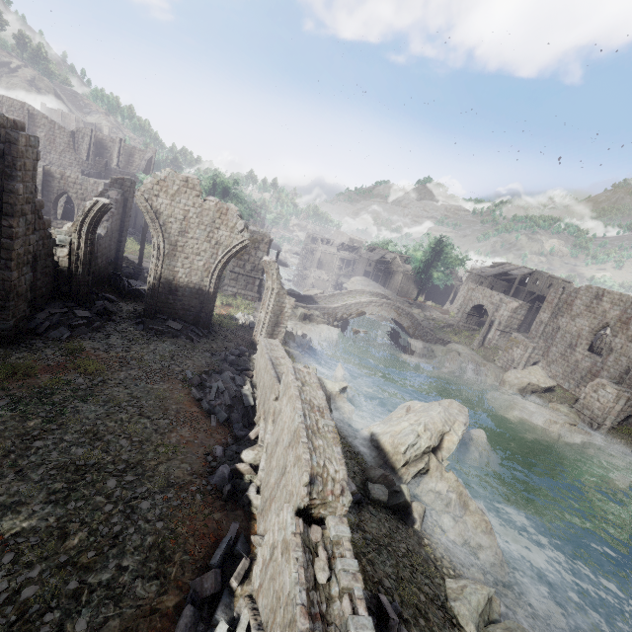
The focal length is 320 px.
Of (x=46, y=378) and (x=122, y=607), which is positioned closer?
(x=122, y=607)

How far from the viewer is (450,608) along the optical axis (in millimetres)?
7613

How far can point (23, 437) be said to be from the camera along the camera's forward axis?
748cm

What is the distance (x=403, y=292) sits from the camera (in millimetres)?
67375

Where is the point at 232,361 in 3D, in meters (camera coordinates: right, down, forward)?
(-3.94, 2.17, 14.91)

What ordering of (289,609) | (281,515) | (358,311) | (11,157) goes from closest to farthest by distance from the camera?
(289,609) → (281,515) → (11,157) → (358,311)

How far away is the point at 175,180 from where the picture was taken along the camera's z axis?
48.3 ft

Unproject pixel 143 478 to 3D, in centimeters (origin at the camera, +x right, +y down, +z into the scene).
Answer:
(-402, 379, 737)

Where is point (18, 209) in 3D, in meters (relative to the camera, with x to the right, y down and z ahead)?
(-9.57, -3.41, 10.16)

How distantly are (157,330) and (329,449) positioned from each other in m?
12.8

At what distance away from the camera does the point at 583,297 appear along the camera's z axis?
1180 inches

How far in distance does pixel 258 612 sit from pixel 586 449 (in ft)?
87.6

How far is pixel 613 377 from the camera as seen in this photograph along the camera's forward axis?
26.3 meters

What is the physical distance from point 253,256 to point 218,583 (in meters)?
24.2

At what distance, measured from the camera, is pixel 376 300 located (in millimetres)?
33625

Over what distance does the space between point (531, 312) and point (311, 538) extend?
5276cm

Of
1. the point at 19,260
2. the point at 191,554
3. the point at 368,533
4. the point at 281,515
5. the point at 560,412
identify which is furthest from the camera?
the point at 560,412

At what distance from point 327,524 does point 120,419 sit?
7.27 metres

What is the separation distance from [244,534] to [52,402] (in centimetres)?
666

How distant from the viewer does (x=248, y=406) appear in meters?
11.6

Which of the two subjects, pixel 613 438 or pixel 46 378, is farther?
pixel 613 438

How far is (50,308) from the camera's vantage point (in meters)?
13.6

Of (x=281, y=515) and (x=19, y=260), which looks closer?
(x=281, y=515)
